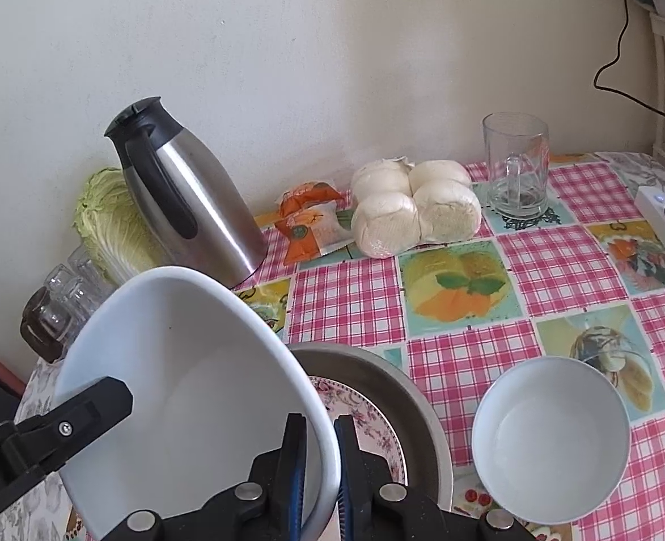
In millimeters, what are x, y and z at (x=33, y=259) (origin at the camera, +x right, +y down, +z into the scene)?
(-763, -72, 655)

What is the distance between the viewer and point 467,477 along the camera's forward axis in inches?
8.26

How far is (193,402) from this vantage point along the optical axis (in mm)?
132

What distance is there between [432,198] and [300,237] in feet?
0.537

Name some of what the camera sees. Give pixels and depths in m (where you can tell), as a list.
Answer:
- clear glass mug [516,165]
- smaller white bowl [551,437]: 0.189 m

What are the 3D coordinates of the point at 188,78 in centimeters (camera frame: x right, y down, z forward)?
(-21.1, -30.6, 44.7)

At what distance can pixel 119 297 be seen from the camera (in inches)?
4.23

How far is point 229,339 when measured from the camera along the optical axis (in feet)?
0.391

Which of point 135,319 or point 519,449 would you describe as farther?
point 519,449

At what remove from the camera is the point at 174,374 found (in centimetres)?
13.2

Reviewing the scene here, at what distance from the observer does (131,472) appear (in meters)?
0.113

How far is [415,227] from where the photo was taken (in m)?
0.373

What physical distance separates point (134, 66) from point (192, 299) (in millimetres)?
527

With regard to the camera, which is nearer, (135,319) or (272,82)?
(135,319)

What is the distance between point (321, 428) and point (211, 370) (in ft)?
0.212

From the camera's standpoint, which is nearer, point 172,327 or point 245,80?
point 172,327

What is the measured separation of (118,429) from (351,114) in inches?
20.11

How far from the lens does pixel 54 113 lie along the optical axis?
440mm
